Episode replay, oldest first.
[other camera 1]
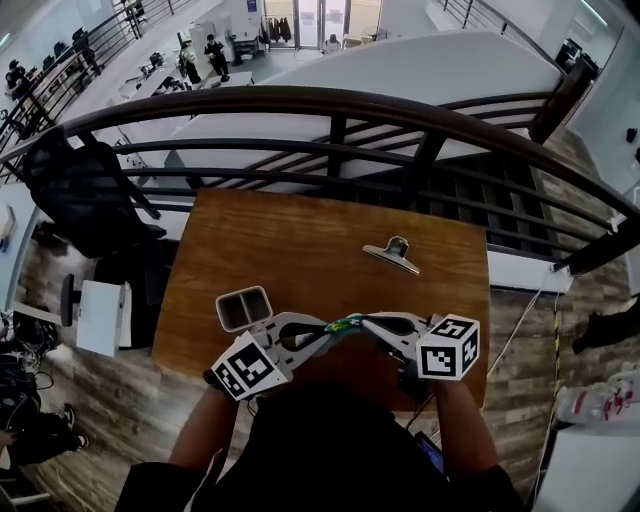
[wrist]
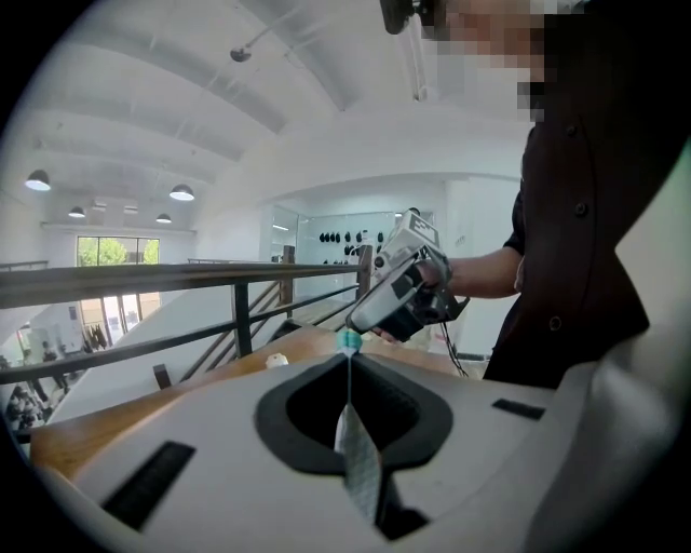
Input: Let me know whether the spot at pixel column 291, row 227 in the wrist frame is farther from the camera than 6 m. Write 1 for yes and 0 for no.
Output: 0
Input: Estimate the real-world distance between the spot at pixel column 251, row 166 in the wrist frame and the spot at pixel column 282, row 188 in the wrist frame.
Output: About 1.43 m.
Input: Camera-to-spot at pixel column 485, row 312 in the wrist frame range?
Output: About 1.49 m.
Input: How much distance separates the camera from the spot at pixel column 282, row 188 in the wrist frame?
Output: About 2.54 m.
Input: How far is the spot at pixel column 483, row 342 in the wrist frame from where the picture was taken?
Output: About 1.50 m.
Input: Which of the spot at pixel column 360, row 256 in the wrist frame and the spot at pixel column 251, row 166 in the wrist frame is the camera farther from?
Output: The spot at pixel column 251, row 166 in the wrist frame.
